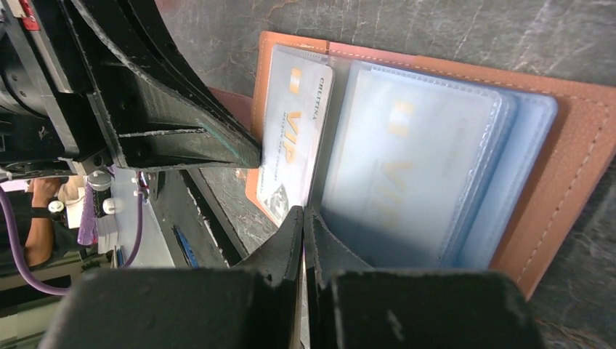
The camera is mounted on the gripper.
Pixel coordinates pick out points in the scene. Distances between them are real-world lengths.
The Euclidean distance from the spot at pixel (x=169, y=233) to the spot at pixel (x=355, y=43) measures 327 millimeters.
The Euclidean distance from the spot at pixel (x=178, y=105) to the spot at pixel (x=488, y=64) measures 146 millimeters.
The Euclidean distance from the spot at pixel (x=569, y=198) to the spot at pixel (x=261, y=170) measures 142 millimeters.
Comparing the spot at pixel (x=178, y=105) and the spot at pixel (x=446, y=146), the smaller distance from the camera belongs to the spot at pixel (x=446, y=146).
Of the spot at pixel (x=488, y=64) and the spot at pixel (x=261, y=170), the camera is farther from the spot at pixel (x=261, y=170).
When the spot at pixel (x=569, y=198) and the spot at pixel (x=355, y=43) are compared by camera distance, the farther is the spot at pixel (x=355, y=43).
